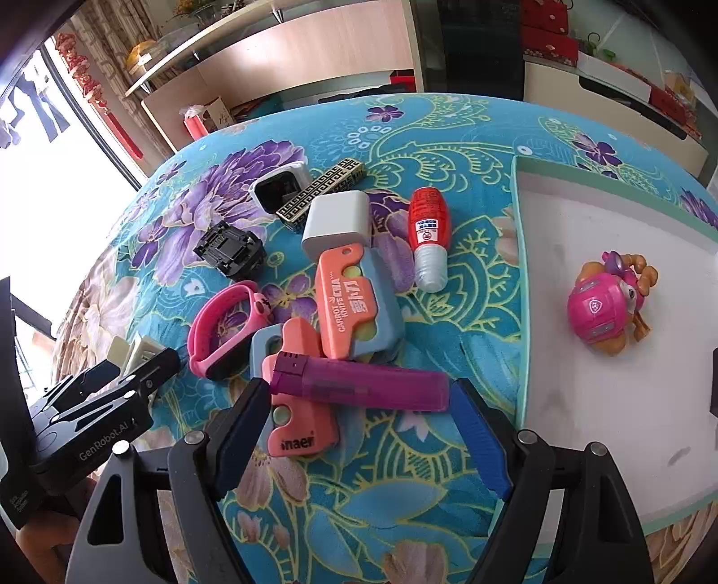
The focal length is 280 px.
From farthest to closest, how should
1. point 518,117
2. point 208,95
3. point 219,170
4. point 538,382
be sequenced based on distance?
1. point 208,95
2. point 219,170
3. point 518,117
4. point 538,382

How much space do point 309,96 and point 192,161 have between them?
54.74 inches

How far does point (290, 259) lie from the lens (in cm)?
19.0

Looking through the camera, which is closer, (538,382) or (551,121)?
(538,382)

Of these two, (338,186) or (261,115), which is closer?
(338,186)

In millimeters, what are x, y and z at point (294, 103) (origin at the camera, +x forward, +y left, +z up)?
(1330, 395, 1277)

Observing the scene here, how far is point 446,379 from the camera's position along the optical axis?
122mm

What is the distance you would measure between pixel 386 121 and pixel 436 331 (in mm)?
237

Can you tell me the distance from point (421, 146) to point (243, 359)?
0.227 m

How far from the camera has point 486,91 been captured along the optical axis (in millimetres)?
780

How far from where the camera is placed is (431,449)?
0.113 metres

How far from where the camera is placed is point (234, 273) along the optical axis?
0.533ft

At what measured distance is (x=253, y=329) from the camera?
14.8 cm

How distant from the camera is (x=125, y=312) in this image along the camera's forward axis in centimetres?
21.3

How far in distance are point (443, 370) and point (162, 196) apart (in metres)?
0.430

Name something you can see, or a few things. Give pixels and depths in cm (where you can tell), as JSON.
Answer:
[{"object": "pink toy pup", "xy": [610, 301]}, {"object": "white tray", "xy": [584, 404], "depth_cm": 9.9}, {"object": "purple lighter", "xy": [359, 382], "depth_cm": 11.7}, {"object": "orange toy knife", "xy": [299, 404], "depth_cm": 12.1}]

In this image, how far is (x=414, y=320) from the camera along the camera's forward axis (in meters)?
0.149

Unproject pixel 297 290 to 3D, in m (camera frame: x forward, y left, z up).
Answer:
(0.176, 0.039, 0.012)
